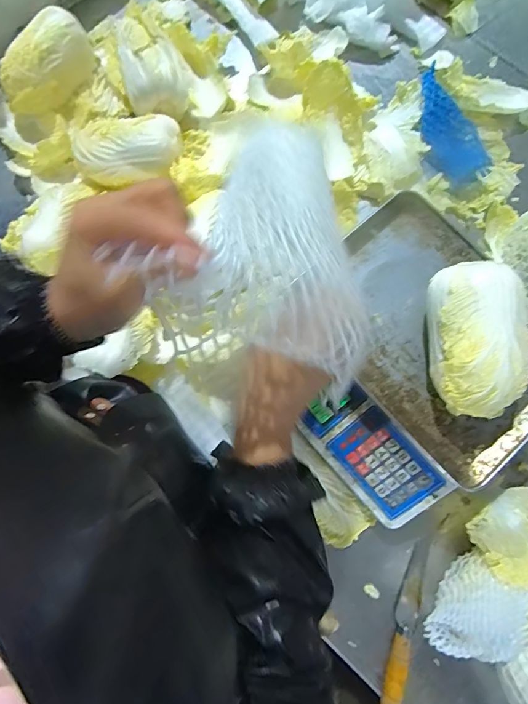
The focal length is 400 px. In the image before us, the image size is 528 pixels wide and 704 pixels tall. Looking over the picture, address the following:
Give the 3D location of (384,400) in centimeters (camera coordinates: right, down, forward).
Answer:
(14.9, 5.9, 49.3)

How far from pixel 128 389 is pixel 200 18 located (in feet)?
2.402

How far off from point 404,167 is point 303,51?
0.246 metres

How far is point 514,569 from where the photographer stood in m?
0.472

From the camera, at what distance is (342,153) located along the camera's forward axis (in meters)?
0.645

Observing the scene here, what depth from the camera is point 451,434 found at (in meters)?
0.485

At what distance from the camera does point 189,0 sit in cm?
74.3

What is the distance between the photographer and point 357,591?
1.807ft

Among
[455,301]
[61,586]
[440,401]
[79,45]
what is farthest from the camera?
[79,45]

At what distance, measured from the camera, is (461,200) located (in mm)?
653

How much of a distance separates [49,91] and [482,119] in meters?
0.728

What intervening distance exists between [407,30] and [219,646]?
3.027 ft

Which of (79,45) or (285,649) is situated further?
(79,45)

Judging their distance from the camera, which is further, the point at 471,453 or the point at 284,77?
the point at 284,77

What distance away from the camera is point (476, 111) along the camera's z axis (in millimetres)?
657

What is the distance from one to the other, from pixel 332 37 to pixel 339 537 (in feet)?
2.713

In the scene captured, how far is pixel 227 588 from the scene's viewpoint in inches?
10.82

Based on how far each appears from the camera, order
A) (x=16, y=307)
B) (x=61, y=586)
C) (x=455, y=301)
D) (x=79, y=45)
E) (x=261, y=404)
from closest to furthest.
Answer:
(x=61, y=586) < (x=16, y=307) < (x=261, y=404) < (x=455, y=301) < (x=79, y=45)

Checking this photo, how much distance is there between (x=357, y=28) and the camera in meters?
0.696

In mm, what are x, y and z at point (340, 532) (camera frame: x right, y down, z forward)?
(105, 247, 551)

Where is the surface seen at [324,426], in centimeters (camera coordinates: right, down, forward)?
(8.1, 10.1, 54.4)

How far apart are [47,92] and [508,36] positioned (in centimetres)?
82.9
